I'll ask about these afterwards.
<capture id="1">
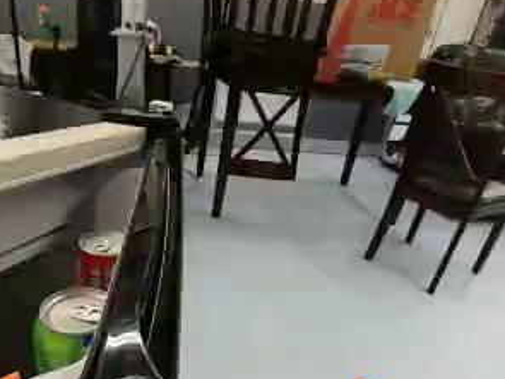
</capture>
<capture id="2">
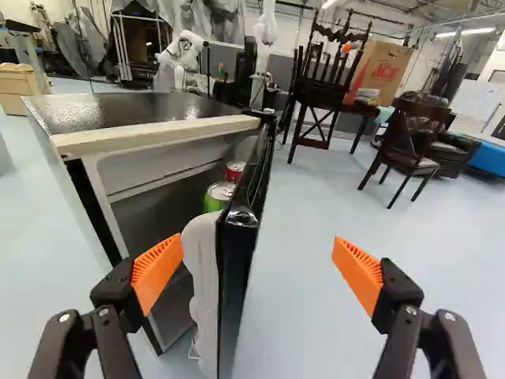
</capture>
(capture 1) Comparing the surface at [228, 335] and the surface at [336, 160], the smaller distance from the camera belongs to the surface at [228, 335].
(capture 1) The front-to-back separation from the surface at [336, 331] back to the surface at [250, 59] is 61 cm.
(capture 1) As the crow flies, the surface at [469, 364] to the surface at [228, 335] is 88 cm.
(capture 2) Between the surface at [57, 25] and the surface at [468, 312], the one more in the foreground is the surface at [468, 312].
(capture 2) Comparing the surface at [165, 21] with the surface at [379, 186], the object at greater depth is the surface at [165, 21].
